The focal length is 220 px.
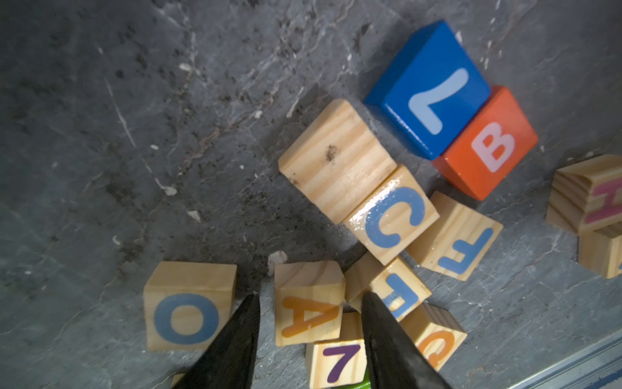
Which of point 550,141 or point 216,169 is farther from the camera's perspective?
point 550,141

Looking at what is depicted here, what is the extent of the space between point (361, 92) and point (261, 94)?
3.6 centimetres

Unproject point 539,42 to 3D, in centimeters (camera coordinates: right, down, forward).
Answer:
(9.1, -5.3, 8.6)

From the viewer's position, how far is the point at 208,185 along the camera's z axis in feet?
0.27

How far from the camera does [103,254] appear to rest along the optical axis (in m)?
0.08

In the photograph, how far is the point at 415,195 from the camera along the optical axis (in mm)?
82

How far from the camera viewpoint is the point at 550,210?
0.375 ft

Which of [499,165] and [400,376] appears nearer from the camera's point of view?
[400,376]

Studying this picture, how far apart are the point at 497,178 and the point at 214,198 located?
111mm

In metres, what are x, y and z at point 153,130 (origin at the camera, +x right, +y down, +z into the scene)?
(-0.053, -0.017, 0.073)

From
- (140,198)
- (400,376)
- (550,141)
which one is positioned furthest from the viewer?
(550,141)

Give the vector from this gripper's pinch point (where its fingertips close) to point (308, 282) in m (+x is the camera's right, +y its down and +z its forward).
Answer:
(-0.001, -0.013, -0.006)

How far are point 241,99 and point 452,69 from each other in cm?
6.9

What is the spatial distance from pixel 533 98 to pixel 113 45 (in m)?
0.16

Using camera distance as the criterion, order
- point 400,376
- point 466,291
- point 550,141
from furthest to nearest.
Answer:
point 466,291 → point 550,141 → point 400,376

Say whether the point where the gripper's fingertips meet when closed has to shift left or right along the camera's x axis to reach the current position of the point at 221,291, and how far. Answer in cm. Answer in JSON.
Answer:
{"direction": "left", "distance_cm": 3.3}

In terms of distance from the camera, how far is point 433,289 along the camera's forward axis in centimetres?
12.1

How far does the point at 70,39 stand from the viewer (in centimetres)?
6.2

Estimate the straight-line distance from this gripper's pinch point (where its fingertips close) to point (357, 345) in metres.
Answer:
0.03

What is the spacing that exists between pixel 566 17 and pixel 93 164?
0.18 meters

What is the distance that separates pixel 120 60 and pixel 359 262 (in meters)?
0.11

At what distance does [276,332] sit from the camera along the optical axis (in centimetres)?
9.2

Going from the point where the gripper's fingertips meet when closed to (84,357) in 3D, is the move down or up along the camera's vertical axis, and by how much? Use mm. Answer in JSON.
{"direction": "down", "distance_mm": 21}

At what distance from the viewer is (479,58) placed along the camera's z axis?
3.32 inches

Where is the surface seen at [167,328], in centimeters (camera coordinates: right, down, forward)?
(-5.4, 5.0, 8.2)

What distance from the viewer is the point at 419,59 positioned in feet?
0.22

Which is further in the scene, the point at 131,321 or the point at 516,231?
the point at 516,231
